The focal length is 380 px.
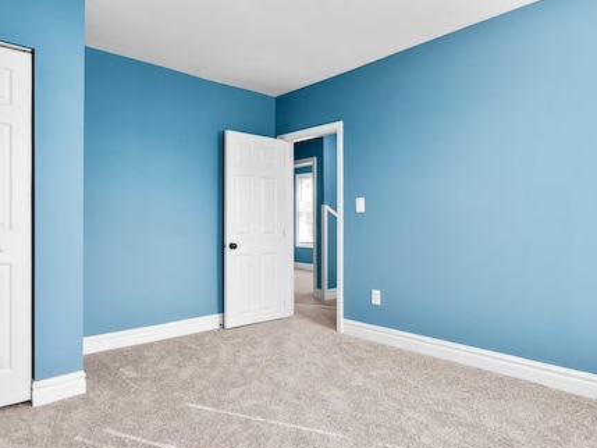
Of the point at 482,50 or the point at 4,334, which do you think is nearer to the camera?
the point at 4,334

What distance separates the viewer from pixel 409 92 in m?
3.44

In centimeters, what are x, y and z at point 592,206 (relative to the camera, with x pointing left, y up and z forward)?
(-178, 10, 259)

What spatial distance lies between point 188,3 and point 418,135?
2.08m

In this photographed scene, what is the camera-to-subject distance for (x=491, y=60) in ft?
9.86

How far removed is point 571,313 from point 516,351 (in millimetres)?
433

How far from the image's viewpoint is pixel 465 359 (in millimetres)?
3076

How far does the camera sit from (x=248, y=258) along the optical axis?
407 centimetres

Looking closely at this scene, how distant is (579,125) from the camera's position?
2.65 metres

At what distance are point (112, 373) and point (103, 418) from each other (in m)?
0.68

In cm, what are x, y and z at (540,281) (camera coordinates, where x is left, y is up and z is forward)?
(-160, -39, 278)

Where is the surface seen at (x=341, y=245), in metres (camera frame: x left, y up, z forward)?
(-0.41, -0.22, 3.90)

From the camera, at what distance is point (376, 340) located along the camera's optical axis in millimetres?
3620

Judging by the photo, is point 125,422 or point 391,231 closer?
point 125,422

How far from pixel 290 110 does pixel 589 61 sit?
2658mm

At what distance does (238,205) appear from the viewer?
3975 mm

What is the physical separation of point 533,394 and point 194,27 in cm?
344

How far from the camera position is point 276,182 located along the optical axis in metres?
4.37

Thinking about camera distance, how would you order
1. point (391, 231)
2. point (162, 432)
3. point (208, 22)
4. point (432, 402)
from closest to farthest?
1. point (162, 432)
2. point (432, 402)
3. point (208, 22)
4. point (391, 231)

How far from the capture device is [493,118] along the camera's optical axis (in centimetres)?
301

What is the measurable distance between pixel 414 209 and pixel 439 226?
26 cm

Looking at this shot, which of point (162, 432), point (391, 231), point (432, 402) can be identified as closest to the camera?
point (162, 432)

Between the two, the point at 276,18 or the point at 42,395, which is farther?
the point at 276,18
